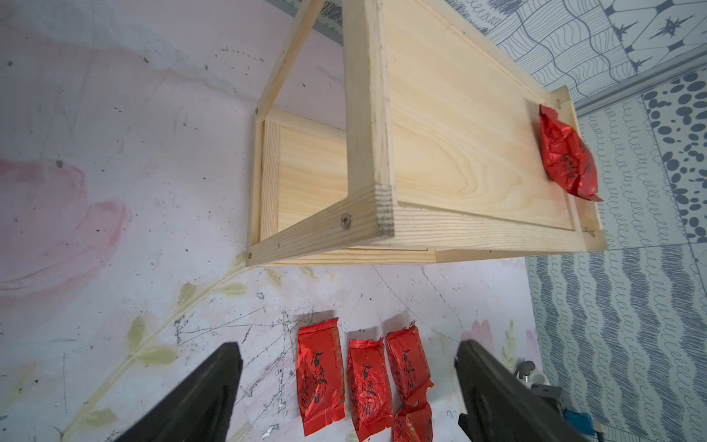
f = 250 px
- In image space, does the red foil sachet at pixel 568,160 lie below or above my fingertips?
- The red foil sachet at pixel 568,160 appears above the fingertips in the shot.
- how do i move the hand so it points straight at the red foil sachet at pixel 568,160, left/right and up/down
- Aiming the tool tip at the red foil sachet at pixel 568,160 without moving forward requires 20.9 centimetres right and 2.5 centimetres up.
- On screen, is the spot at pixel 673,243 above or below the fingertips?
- The spot at pixel 673,243 appears above the fingertips in the image.
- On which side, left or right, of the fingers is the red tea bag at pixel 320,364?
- The red tea bag at pixel 320,364 lies to the gripper's left.
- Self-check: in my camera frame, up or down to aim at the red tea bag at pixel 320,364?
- In this camera frame, the fingers aim at the red tea bag at pixel 320,364 once they move down.
